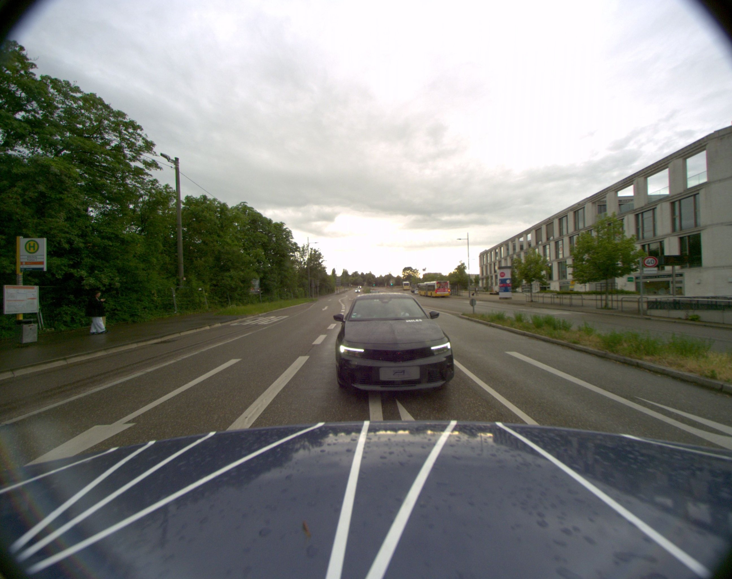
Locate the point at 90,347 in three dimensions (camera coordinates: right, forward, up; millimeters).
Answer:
(-8839, 8198, -1757)

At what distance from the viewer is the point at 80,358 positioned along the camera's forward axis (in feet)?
23.0

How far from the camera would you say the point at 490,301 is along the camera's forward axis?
30327 mm

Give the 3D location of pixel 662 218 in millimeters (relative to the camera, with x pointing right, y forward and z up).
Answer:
(32598, 28349, 8130)

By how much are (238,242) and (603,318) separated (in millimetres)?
33336

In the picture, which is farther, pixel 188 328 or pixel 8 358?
pixel 188 328

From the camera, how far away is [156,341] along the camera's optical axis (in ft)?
31.0

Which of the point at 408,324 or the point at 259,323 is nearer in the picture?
the point at 408,324

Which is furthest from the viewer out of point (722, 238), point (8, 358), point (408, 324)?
point (722, 238)

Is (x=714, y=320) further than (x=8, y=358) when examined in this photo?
Yes

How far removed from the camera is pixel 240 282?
2468cm

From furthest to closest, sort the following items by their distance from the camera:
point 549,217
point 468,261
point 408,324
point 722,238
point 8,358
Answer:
point 549,217 > point 468,261 > point 722,238 > point 8,358 > point 408,324

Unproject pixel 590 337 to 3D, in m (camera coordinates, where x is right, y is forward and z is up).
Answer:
(6.48, 7.46, -1.32)

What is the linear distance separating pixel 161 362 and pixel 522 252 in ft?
234

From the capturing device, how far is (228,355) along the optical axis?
7311 mm

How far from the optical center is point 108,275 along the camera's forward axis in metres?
12.8

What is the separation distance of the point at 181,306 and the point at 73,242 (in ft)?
27.7

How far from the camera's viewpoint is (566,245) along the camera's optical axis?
4561 cm

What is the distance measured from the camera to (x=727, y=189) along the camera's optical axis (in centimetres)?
2304

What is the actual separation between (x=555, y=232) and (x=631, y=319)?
43.4 m

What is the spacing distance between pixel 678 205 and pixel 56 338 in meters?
49.4

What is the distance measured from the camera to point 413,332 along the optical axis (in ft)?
13.9

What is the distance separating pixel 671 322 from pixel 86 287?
88.9ft
